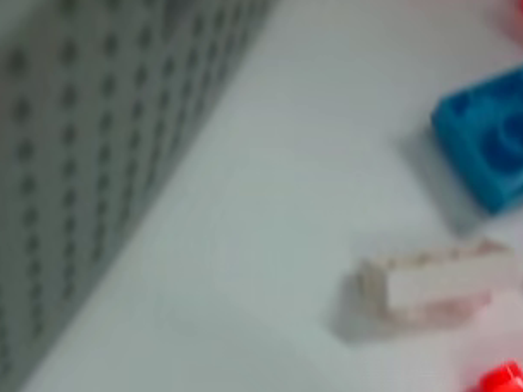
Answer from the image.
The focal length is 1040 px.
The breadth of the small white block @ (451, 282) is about 1.6 centimeters.
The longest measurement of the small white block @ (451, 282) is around 3.5 centimeters.
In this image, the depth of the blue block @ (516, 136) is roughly 26.5 centimeters.
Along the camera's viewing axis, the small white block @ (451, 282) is 24.3 centimeters out.
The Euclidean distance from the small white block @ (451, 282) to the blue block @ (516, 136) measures 5.0 centimeters.
